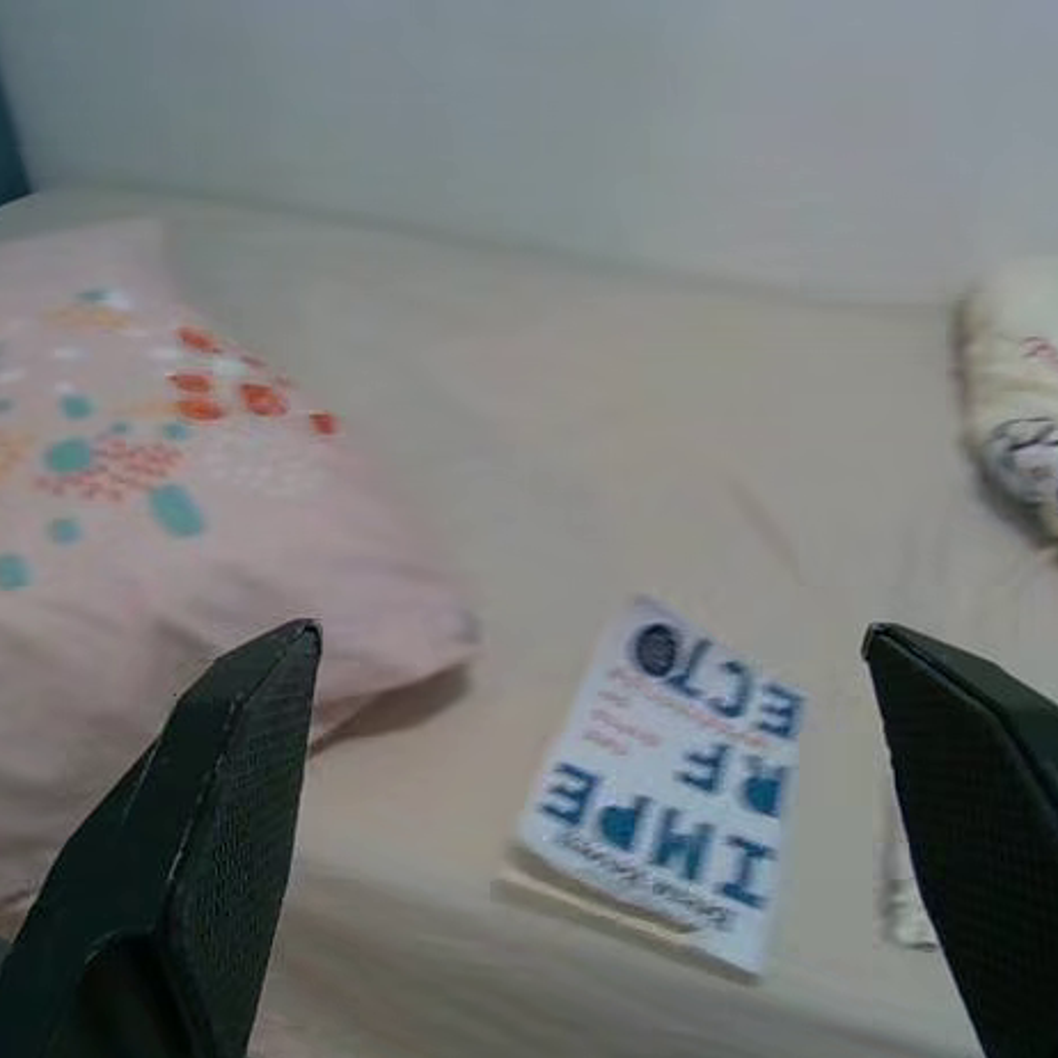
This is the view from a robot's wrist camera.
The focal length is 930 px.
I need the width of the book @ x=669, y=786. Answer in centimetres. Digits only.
14.2
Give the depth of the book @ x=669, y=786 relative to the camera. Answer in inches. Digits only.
21.6
